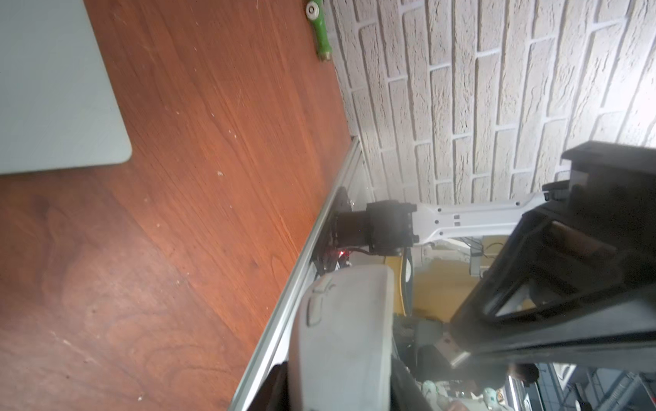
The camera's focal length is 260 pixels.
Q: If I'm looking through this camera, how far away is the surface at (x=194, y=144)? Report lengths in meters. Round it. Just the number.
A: 0.23
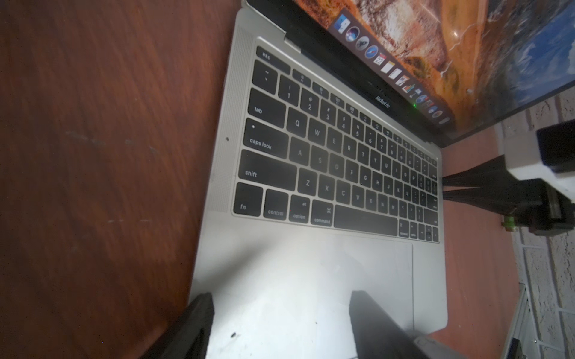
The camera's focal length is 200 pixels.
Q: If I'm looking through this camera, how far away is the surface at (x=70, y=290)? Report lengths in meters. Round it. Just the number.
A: 0.08
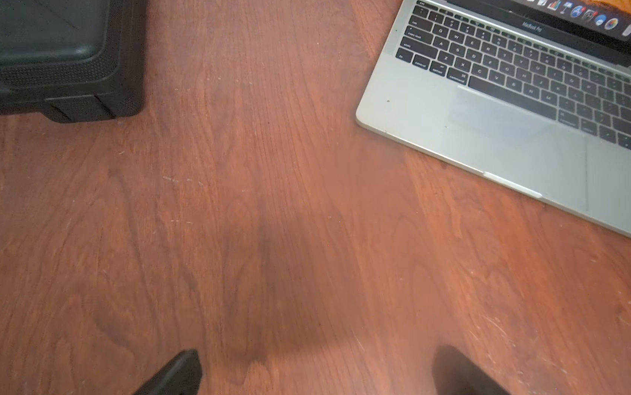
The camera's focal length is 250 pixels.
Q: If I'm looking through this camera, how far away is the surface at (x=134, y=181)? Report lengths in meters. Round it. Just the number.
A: 0.22
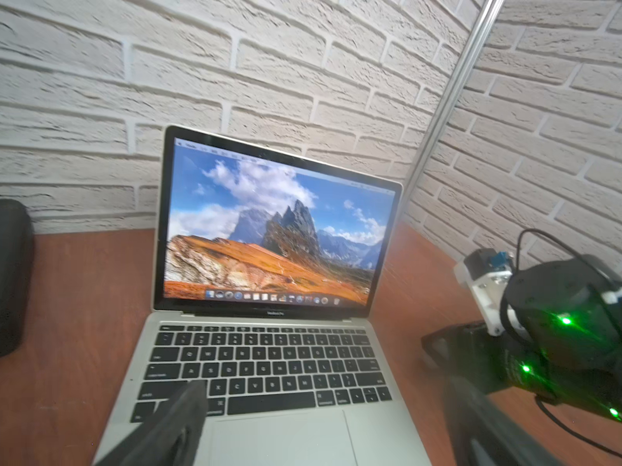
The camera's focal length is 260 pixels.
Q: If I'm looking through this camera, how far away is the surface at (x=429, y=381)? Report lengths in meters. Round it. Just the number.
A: 0.35
